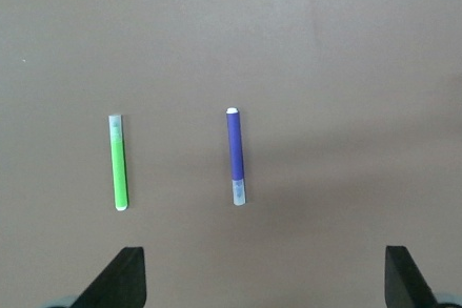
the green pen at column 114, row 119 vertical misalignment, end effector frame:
Up by 0.006 metres
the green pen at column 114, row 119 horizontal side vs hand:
Left
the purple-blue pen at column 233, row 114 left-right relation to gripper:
Left
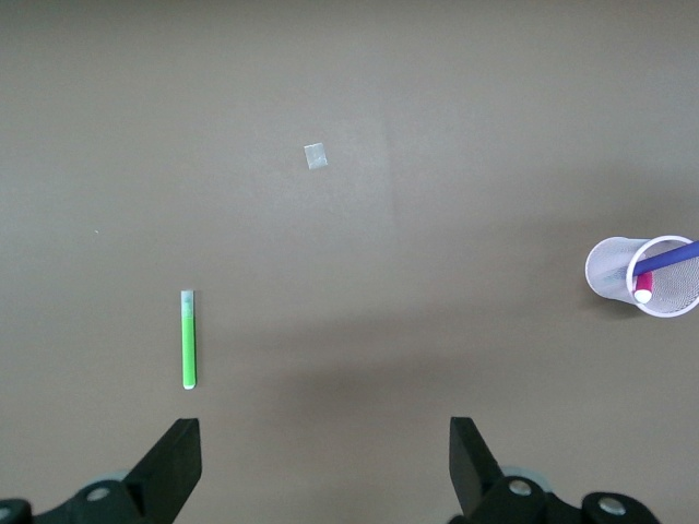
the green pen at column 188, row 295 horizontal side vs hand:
Left
